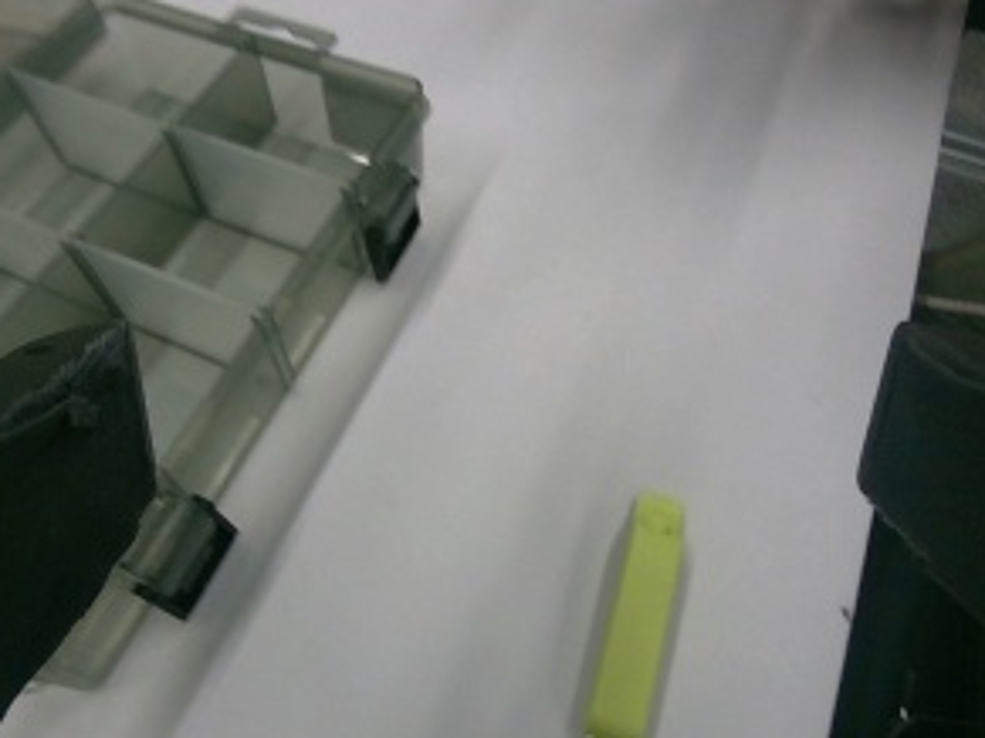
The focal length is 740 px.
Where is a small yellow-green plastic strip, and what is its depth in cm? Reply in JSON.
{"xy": [627, 668], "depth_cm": 17.8}
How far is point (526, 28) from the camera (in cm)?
31.3
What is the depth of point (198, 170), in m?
0.24
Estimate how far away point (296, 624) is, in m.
0.19
